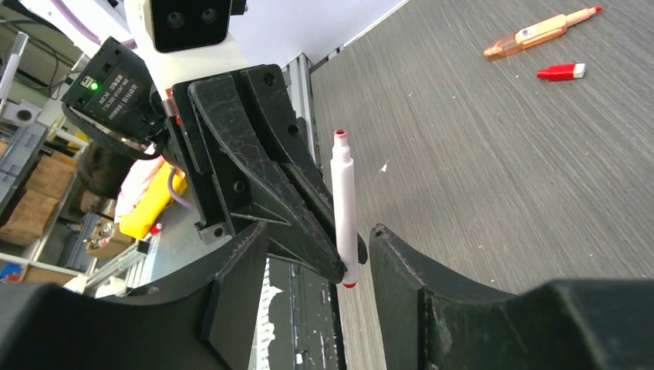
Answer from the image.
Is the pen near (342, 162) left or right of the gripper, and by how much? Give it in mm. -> 10 mm to the right.
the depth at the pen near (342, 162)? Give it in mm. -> 128 mm.
